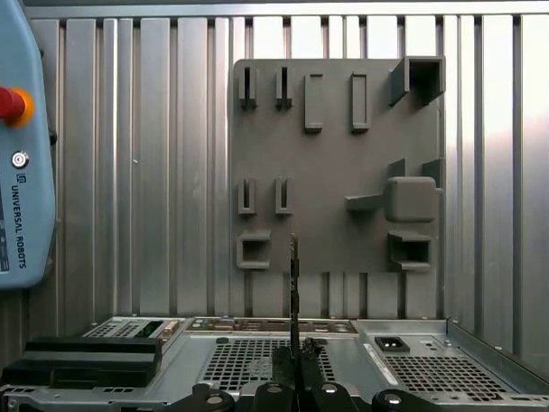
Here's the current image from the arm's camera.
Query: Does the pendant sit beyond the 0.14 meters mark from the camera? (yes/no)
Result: yes
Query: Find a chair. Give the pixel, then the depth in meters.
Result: I don't see the chair anywhere in the frame.
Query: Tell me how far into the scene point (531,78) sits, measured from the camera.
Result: Its depth is about 0.371 meters.
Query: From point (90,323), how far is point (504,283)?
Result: It comes to 0.429 meters.
